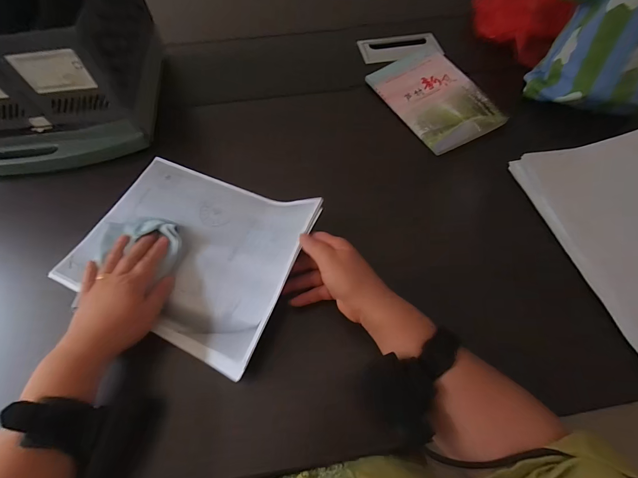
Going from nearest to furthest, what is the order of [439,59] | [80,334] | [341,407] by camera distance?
[80,334] → [341,407] → [439,59]

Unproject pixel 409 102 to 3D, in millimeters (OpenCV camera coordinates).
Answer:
(155, -234, 536)

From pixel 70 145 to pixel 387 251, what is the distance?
531mm

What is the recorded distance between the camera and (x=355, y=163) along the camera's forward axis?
56.6cm

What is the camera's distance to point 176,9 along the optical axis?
59.4cm

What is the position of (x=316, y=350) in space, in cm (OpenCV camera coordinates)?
(-0.3, 13.0, 36.6)

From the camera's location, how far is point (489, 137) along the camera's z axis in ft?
1.640

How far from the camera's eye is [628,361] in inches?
13.92

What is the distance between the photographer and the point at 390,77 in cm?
55.3

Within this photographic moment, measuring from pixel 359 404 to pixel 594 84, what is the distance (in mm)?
576

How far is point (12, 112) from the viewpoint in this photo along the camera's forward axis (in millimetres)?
428

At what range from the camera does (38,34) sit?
35.3cm

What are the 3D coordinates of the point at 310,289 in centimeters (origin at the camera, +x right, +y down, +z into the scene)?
(-1.0, 6.1, 37.9)

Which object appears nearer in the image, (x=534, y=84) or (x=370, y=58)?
(x=534, y=84)

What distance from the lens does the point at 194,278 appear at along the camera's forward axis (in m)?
0.396

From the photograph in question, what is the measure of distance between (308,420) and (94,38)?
51.2cm

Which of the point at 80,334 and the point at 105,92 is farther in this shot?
the point at 105,92

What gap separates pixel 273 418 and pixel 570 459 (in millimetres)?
259

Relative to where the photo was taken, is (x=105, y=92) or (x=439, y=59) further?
(x=439, y=59)

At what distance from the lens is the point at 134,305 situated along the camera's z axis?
13.38 inches

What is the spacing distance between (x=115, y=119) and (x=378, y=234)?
444 mm

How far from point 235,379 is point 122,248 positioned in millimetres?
230

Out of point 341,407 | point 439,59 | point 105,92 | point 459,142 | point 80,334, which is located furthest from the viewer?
point 439,59
